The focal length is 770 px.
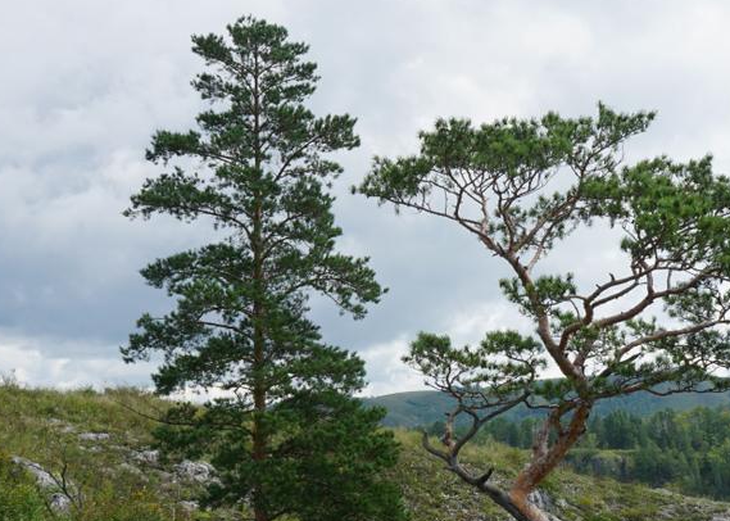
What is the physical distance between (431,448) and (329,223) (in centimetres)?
553

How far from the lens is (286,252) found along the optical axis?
17216mm

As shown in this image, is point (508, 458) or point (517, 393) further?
point (508, 458)

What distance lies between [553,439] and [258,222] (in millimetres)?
7758

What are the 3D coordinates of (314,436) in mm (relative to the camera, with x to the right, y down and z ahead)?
(-962, 3669, 15964)

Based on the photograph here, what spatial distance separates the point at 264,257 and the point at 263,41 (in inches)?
177

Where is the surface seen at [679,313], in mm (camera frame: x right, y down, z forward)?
(5910, 979, 13776)

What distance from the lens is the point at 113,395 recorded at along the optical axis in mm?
31961

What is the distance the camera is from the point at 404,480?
93.0ft

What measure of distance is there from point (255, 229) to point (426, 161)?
4185 millimetres

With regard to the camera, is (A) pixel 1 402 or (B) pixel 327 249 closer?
(B) pixel 327 249

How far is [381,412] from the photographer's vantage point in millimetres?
17182

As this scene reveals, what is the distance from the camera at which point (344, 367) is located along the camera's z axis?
16.6m

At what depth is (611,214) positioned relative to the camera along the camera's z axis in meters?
13.9

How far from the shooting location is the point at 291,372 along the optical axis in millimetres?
16294

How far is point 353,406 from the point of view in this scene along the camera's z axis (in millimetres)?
16785

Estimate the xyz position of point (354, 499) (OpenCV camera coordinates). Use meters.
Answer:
(-0.18, 4.99, 15.79)

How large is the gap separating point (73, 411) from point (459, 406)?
18.3 metres

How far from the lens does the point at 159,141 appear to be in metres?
17.7

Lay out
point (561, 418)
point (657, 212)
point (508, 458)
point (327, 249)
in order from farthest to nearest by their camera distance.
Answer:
point (508, 458) > point (327, 249) > point (561, 418) > point (657, 212)

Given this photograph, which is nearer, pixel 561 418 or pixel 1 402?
pixel 561 418

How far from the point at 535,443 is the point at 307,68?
941 centimetres

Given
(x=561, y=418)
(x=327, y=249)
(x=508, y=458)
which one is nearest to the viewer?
(x=561, y=418)
